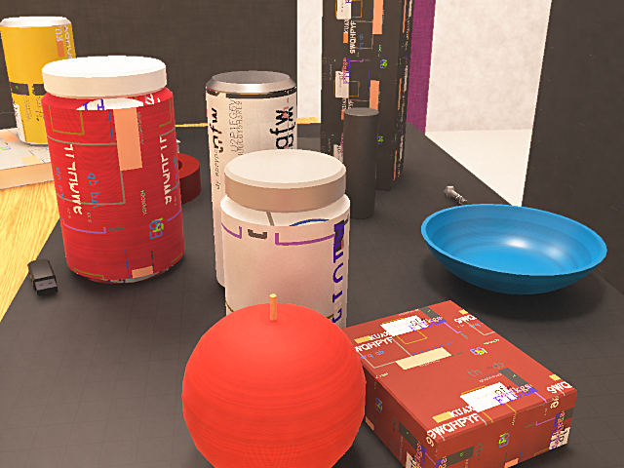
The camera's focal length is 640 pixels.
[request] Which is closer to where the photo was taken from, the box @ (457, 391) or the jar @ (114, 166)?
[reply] the box
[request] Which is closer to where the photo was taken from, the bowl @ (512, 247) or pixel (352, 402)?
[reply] pixel (352, 402)
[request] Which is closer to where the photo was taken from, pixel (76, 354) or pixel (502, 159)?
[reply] pixel (76, 354)
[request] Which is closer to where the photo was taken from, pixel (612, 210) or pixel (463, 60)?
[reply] pixel (612, 210)
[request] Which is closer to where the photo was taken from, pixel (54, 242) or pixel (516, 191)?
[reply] pixel (54, 242)
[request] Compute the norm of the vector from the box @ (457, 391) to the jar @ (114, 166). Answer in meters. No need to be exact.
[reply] 0.24 m
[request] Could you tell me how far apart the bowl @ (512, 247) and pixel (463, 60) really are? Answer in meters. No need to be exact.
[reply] 3.45 m
